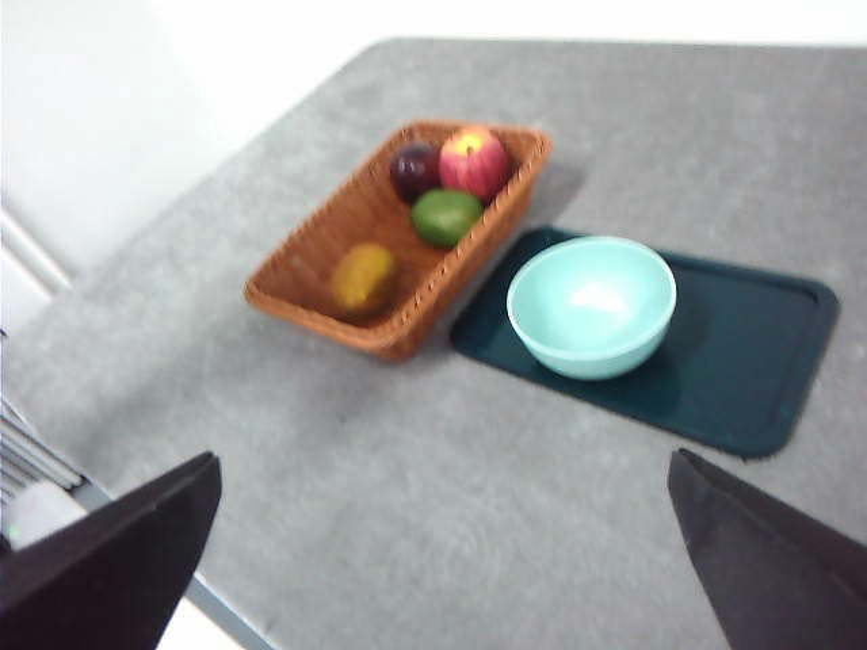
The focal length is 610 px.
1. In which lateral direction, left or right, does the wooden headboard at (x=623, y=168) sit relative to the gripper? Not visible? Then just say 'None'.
None
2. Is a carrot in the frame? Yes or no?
no
3. Locate a mint-green bowl and estimate the distance from the camera (centimeters). Not visible? Then just say 'None'.
(x=592, y=306), 49.7 cm
